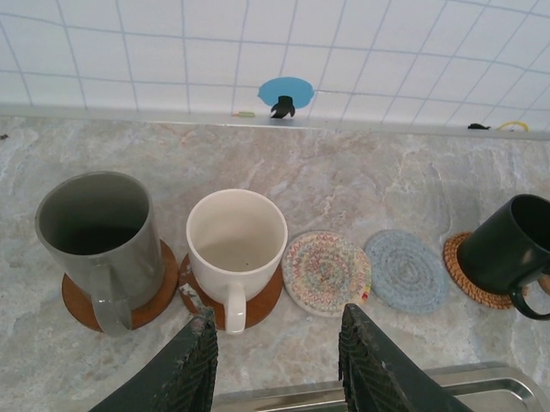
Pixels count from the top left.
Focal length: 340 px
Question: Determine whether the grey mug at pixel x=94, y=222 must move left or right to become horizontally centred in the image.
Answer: Right

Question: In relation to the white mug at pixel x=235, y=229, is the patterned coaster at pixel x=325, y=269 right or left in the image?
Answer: Right

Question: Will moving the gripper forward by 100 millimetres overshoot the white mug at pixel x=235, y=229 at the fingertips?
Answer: No

